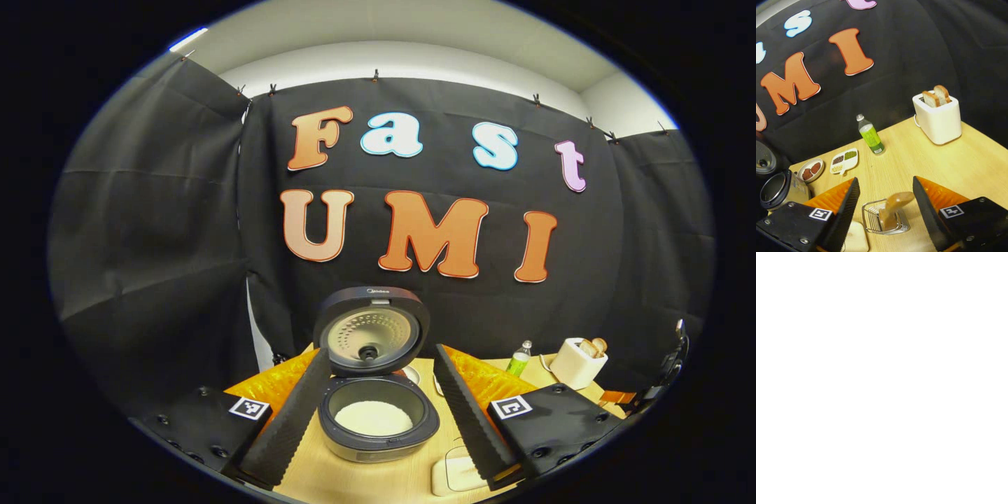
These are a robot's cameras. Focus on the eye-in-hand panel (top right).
- how far apart the wooden table near (968, 164) and pixel (884, 78)
[A] 125.1 cm
[B] 60.5 cm
[C] 87.0 cm
- B
- Tell me the distance between the camera and pixel (778, 94).
[A] 57.7 cm
[B] 29.8 cm
- A
- how far away is the wooden table near (968, 164) from the camera in this shot
[A] 30.7 cm
[B] 65.3 cm
- A
- Estimate the true distance between pixel (845, 59) and pixel (778, 94).
[A] 26.7 cm
[B] 15.2 cm
[C] 46.8 cm
- C
- Report the depth value at pixel (818, 185).
[A] 106.3 cm
[B] 49.5 cm
[C] 228.2 cm
- B
- Where along the depth axis is pixel (884, 78), counting from the camera?
[A] 133.3 cm
[B] 66.7 cm
- B
- Report the depth value at pixel (866, 72).
[A] 93.5 cm
[B] 63.7 cm
- B
